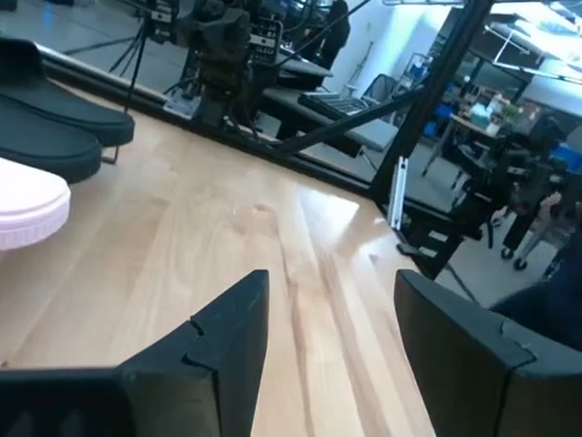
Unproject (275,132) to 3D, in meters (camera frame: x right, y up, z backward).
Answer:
(-0.040, 0.227, -1.049)

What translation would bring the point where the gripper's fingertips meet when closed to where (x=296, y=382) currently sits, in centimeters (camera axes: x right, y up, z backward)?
(-0.9, -10.5, -18.8)

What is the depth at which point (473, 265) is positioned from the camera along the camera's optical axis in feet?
10.046

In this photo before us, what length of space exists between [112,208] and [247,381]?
0.360 metres

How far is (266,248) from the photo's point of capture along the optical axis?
0.457 m

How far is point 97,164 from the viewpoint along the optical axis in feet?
1.085

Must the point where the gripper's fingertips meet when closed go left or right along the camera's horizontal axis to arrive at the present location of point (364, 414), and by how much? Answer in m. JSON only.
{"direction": "right", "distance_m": 0.044}

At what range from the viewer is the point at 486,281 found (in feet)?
9.510

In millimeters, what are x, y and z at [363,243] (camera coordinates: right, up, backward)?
(109, -38, -593)

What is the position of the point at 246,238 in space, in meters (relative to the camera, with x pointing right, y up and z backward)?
(-0.051, -0.023, -0.457)

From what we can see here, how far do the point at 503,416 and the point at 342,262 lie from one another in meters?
0.450

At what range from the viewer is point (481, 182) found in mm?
859

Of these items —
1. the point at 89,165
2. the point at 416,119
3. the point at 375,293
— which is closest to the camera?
the point at 89,165

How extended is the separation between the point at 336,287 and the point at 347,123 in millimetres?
406

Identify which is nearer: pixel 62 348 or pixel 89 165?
pixel 62 348

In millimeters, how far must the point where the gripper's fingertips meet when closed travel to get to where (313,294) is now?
310

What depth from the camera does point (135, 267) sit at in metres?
0.332

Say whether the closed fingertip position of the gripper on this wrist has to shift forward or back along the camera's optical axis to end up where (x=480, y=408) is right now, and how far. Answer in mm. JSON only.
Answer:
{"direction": "back", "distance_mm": 43}

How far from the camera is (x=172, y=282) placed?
33.6 cm

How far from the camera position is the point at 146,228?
387mm

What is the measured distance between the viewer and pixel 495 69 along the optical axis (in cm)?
444.7

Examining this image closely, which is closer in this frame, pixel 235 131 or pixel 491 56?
pixel 235 131

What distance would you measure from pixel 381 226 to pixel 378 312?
11.05 inches

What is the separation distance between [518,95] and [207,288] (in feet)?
16.987

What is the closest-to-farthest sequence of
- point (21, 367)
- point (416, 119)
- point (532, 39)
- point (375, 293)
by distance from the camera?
point (21, 367), point (375, 293), point (416, 119), point (532, 39)

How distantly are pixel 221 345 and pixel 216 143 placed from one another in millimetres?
675

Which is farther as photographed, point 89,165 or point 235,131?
point 235,131
